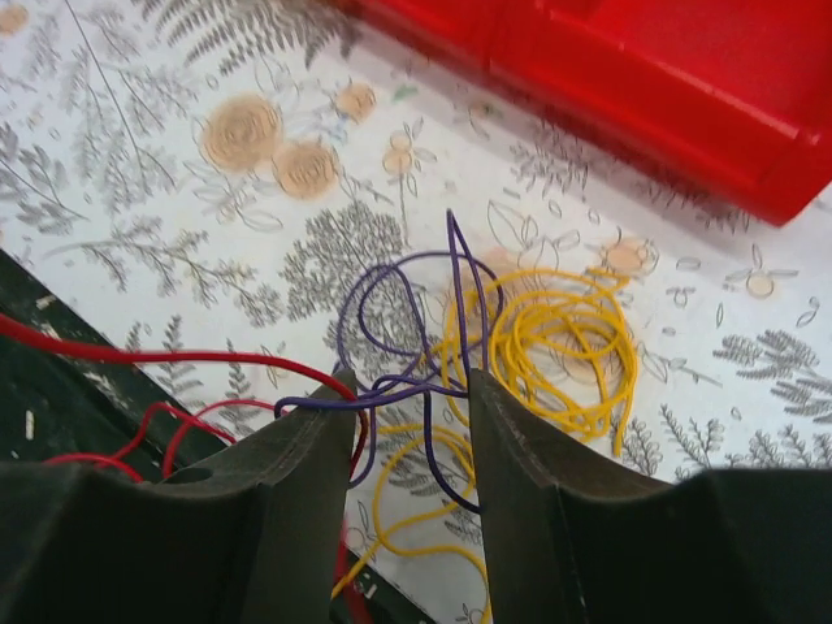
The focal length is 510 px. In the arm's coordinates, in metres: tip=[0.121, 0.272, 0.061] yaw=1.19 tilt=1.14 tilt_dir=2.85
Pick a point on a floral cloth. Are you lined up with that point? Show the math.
Floral cloth: pixel (215, 161)
Where the gripper would land if lowered vertically: (437, 399)
Gap right in the picture ≈ -0.106 m
Gap up in the picture ≈ 0.113 m
Picture right, in the arm's axes = (cos(yaw), sin(yaw)) = (cos(1.19), sin(1.19)) = (0.372, 0.928)
Picture up, in the arm's axes = (-sin(yaw), cos(yaw)) = (-0.928, 0.372)
Move = gap right × picture right + gap up × picture up = -0.106 × (0.372, 0.928) + 0.113 × (-0.928, 0.372) = (-0.144, -0.056) m
New position = tip + move = (0.121, 0.272) + (-0.144, -0.056) = (-0.023, 0.216) m
Distance to move = √((-0.144)² + (-0.056)²) = 0.155 m
Lined up (within 0.02 m)? 0.155 ≥ 0.02, so no
